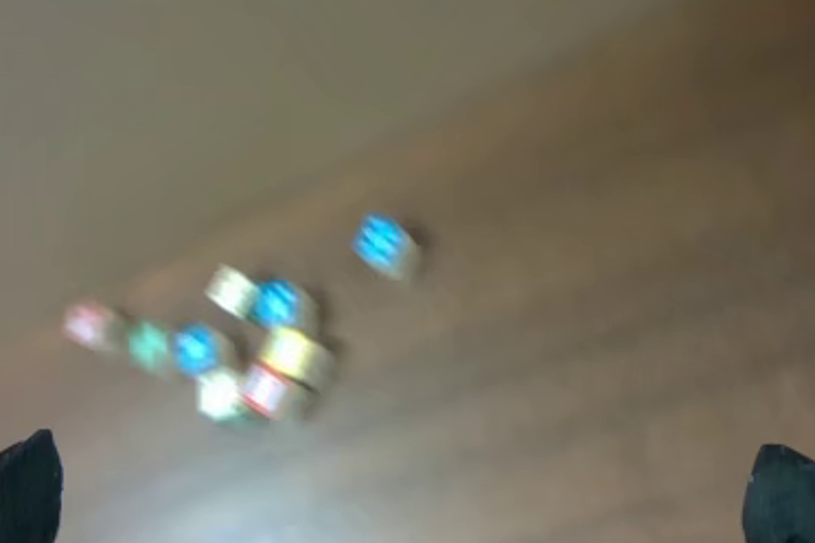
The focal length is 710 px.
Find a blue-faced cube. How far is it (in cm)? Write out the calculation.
Pixel: (388, 248)
Opposite edges: (360, 230), (417, 264)
Span in pixels = sqrt((417 - 360)**2 + (264 - 230)**2) = 66 px
Actual span ~ 5.2 cm
Distance = focal length * actual span / span in pixels = 710 * 5.2 / 66 = 55.9 cm
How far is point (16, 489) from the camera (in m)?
0.085
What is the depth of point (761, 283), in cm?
43.7
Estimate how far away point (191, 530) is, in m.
0.539
